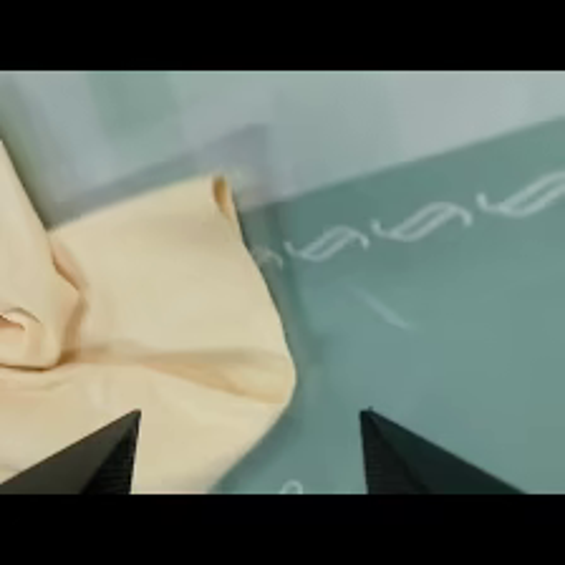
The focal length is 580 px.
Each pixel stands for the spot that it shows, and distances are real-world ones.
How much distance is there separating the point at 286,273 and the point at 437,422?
0.272ft

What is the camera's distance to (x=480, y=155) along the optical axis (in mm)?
191

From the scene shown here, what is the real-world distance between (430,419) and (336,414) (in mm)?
38

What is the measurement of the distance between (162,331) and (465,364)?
12.9cm

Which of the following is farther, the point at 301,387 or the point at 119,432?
the point at 301,387

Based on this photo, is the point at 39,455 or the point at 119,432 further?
the point at 39,455

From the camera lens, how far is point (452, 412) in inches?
8.59

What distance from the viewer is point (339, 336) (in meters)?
0.233

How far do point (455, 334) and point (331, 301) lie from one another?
0.048m

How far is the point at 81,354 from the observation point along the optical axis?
0.291 meters

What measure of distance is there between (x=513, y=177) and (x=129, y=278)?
16.1cm

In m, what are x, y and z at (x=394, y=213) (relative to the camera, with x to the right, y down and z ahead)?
(0.054, -0.037, 0.209)

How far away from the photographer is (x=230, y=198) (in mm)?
235

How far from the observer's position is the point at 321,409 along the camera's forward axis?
246 mm

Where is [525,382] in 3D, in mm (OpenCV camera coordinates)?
(98, 24, 203)

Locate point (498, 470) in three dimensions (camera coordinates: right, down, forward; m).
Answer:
(0.094, 0.058, 0.215)

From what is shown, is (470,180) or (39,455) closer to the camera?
(470,180)

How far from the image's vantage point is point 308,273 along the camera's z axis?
0.232 meters

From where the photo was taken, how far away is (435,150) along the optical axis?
0.646 feet

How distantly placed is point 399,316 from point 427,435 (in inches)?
1.90

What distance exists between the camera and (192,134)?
0.782 feet
